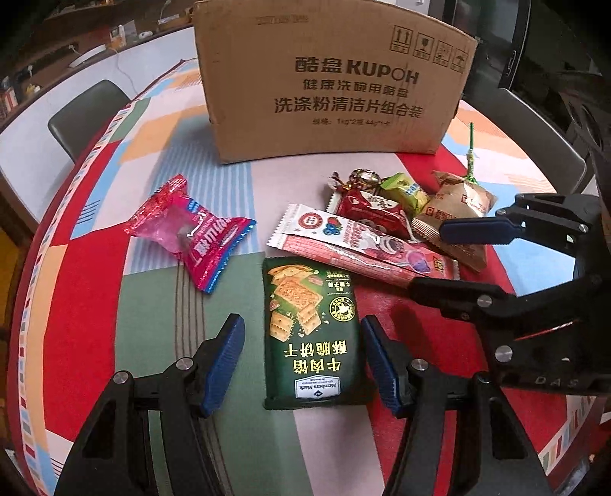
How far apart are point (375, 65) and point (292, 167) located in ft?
0.37

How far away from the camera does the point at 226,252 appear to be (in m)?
0.14

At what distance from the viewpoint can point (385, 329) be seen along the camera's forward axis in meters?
0.12

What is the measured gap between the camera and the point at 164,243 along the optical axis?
133 millimetres

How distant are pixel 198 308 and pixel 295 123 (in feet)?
0.51

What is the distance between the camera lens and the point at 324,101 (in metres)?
0.15

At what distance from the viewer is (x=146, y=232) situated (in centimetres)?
12.6

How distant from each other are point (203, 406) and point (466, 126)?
49.9cm

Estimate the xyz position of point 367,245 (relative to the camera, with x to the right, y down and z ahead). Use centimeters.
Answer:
(3.7, -0.9, 13.4)

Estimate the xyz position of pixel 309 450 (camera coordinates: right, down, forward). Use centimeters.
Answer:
(0.3, 9.5, 8.8)

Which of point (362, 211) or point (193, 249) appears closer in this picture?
point (193, 249)

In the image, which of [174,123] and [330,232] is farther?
[174,123]

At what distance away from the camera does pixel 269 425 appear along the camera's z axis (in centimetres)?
9.5

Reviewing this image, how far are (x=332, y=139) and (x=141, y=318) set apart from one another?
20.5 centimetres

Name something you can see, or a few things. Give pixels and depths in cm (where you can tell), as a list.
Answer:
- tall open cardboard box [332, 76]: 13.4 cm
- pink candy pack [191, 232]: 12.7 cm
- round patchwork tablecloth [76, 305]
- green cracker pack [311, 332]: 11.5 cm

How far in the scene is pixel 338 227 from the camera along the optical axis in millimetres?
139

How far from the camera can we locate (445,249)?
14.5cm
